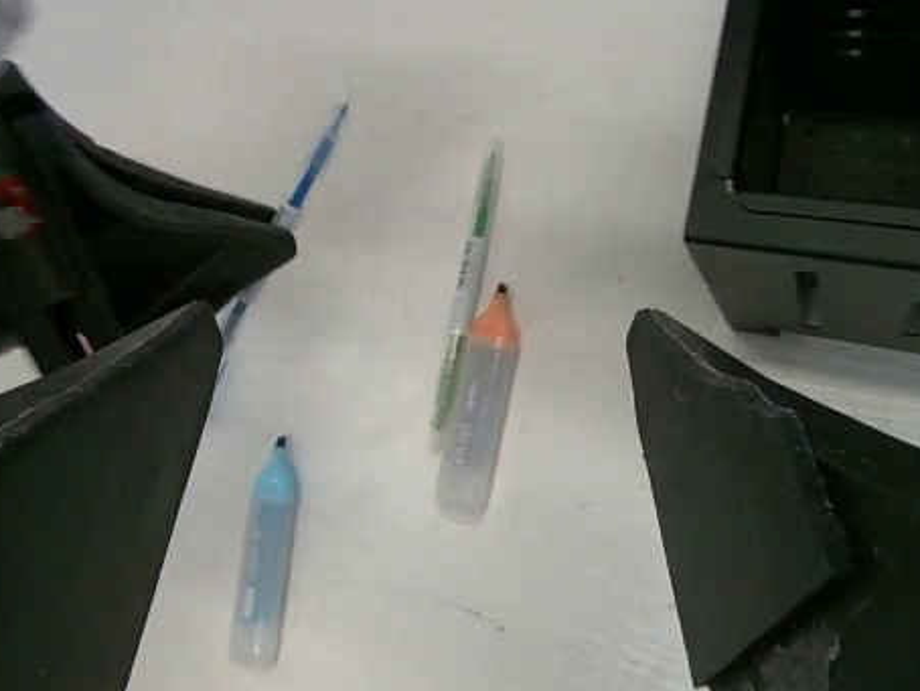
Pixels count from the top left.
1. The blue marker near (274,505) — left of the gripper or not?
Yep.
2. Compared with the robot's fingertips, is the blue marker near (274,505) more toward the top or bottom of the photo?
Bottom.
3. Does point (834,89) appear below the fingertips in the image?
Nope.
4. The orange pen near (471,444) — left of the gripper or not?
Nope.
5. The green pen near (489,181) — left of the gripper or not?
Nope.
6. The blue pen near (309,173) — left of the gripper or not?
Yep.
